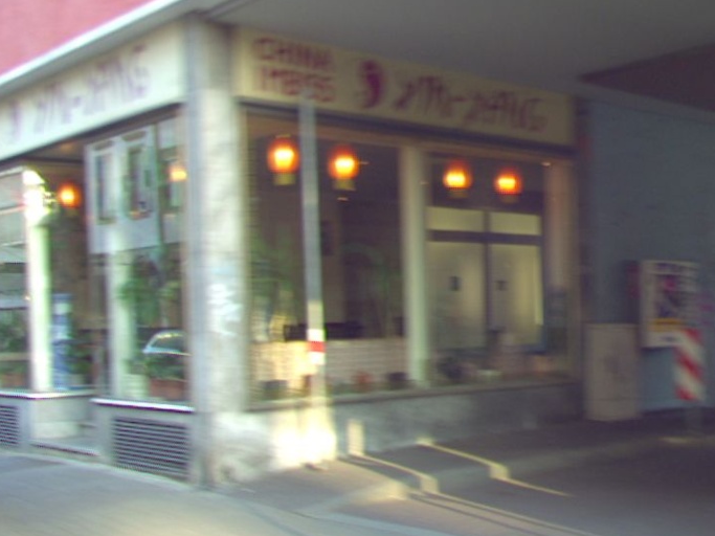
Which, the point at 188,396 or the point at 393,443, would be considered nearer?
the point at 188,396

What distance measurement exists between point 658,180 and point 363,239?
719 centimetres

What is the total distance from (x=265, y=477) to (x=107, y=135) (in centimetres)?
357

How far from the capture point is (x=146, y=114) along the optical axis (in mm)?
9931

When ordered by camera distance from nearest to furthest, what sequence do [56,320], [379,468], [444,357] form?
[379,468]
[444,357]
[56,320]

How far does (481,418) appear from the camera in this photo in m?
10.7

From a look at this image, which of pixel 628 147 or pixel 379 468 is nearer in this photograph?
pixel 379 468

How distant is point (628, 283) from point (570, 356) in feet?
4.02

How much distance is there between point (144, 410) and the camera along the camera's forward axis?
10.0 m

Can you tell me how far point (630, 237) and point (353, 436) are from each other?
4.55m

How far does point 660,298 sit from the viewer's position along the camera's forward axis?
1193 cm

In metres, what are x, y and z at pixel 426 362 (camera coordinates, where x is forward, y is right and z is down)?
(10.35, 0.69, 0.90)

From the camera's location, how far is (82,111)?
11188mm

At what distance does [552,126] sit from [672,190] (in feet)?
7.47

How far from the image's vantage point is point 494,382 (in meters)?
11.0

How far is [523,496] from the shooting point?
801cm

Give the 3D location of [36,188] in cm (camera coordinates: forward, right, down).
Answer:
(1260, -342, -81)

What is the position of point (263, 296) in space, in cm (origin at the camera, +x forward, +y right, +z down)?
(977, -80, 26)

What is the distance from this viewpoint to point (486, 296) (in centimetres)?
1612

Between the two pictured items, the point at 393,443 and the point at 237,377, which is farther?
the point at 393,443

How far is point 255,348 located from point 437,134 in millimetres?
2774

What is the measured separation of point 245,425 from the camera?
9.22m

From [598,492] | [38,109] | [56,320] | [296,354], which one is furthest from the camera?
[56,320]
